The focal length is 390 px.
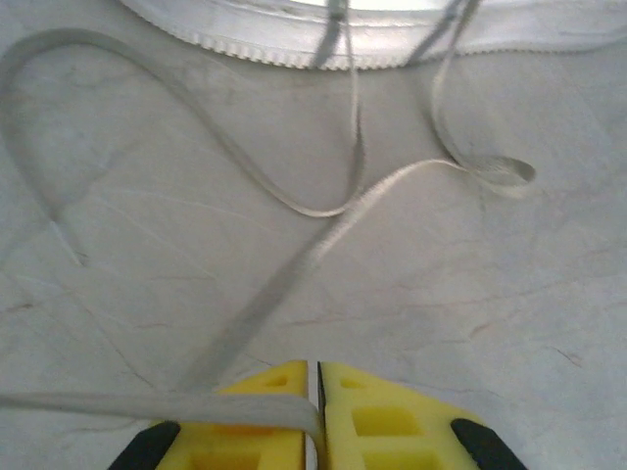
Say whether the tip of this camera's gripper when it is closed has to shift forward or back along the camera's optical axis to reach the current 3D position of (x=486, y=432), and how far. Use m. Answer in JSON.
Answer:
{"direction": "back", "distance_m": 0.031}

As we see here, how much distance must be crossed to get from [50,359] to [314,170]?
0.12 metres

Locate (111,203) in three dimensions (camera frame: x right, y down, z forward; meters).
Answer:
(-0.073, -0.012, 0.141)

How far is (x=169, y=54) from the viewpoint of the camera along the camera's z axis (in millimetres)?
153

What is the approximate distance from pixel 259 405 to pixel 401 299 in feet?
0.33

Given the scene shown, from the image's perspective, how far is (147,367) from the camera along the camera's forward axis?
0.14 metres

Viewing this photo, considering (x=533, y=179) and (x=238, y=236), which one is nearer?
(x=238, y=236)

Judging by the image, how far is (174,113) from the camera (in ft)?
0.49

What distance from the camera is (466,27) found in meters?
0.16

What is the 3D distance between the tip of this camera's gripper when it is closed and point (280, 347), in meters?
0.06

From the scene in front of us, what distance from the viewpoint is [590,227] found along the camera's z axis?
188 millimetres

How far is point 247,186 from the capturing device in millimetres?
153

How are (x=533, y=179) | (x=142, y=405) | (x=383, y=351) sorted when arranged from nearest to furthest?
(x=142, y=405) < (x=383, y=351) < (x=533, y=179)

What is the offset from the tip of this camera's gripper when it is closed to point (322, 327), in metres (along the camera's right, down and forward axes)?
(0.004, 0.001, 0.059)

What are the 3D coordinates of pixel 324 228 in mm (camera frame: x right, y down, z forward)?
(6, -3, 157)

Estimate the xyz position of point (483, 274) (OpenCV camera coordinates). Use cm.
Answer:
(7.8, 1.7, 17.1)

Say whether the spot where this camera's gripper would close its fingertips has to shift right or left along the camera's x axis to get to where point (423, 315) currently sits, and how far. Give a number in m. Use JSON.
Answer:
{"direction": "right", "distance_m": 0.047}

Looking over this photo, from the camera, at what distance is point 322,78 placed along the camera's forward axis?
166 millimetres

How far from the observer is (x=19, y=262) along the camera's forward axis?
0.432 feet

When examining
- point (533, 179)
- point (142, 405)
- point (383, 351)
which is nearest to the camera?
point (142, 405)

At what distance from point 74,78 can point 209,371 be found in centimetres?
12.1

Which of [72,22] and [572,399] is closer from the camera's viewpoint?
[72,22]

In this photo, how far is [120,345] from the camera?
0.14 meters

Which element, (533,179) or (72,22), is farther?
(533,179)

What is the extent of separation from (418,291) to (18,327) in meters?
0.15

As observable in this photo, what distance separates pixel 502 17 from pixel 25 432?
0.773 ft

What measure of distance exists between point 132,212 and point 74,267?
27 mm
